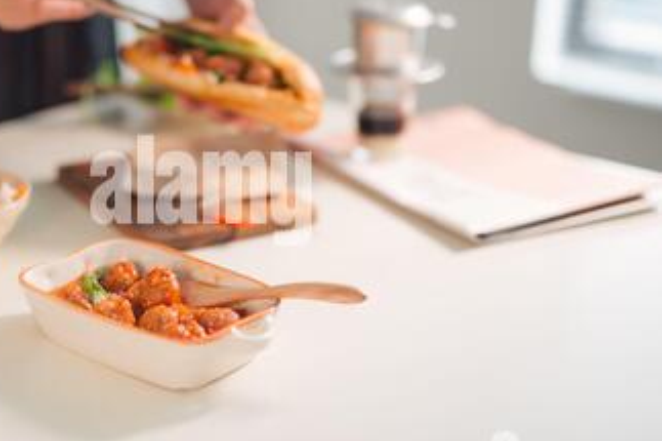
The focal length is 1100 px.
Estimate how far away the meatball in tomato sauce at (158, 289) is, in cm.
100.8
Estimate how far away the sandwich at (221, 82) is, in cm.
144.0
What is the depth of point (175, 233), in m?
1.281
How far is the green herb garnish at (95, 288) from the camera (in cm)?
101.1
